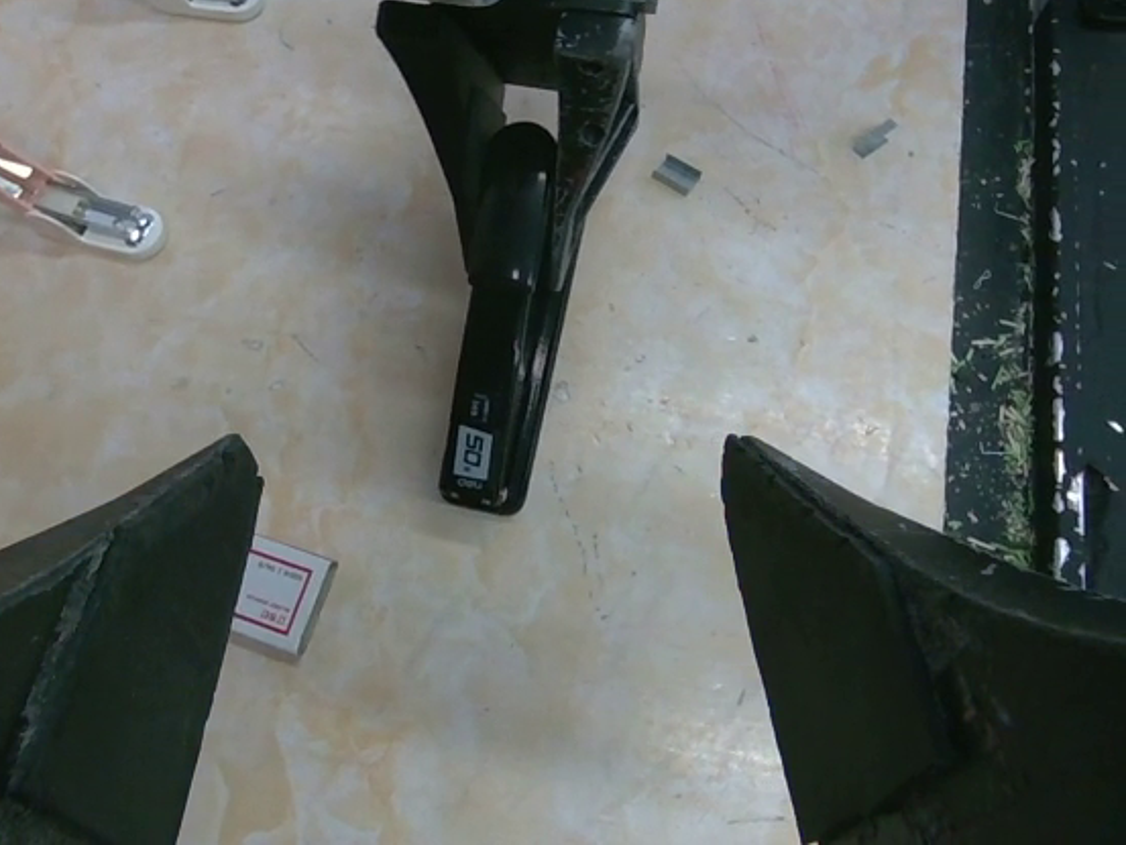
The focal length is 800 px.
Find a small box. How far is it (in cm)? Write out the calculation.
Position in the image: (286, 579)
Endpoints: (263, 648), (296, 547)
Size in the image = √((296 - 263)² + (648 - 547)²) = 106 px
True size ≈ 4.0 cm
Distance from the camera = focal length · true size / size in the image = 800 · 4.0 / 106 = 30.2 cm
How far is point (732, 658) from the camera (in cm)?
30.8
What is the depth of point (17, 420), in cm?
36.9
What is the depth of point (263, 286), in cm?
38.7
